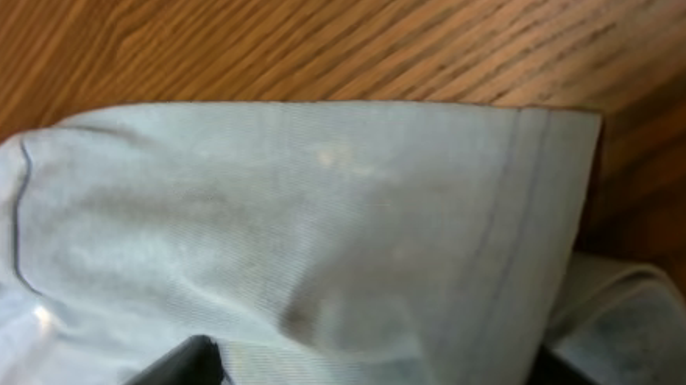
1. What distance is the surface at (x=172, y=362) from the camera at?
0.080 meters, roughly.
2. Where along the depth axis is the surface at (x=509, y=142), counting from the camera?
Around 0.101 meters.
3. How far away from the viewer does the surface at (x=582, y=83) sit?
I'd estimate 0.096 meters.
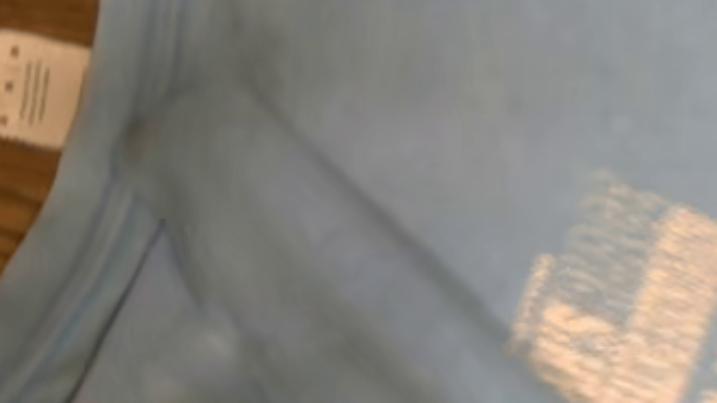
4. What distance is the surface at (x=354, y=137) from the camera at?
0.190 meters, roughly.
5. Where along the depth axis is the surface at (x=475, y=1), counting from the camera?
Around 0.195 meters.
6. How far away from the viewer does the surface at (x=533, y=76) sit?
I'd estimate 0.199 meters.
